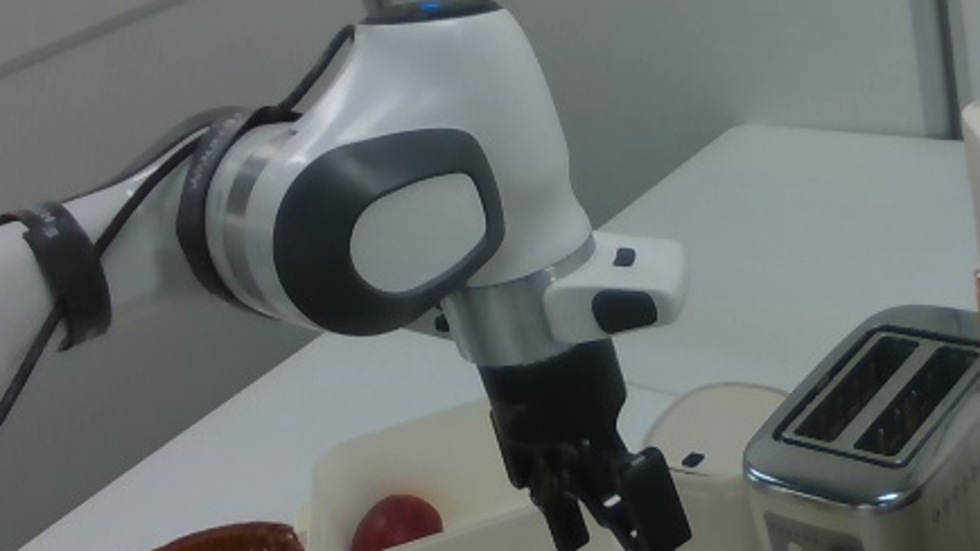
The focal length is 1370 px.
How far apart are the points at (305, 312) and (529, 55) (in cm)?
16.7
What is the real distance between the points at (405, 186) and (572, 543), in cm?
31.4
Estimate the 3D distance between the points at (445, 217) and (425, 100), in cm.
5.6
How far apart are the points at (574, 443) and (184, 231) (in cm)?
22.9
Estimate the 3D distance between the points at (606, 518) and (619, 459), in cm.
3.9
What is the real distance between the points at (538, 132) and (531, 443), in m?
0.171
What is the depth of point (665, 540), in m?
0.745
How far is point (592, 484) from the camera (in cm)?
76.1
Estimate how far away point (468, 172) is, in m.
0.629
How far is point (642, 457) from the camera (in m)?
0.731
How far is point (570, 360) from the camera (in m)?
0.723
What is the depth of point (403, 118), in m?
0.623
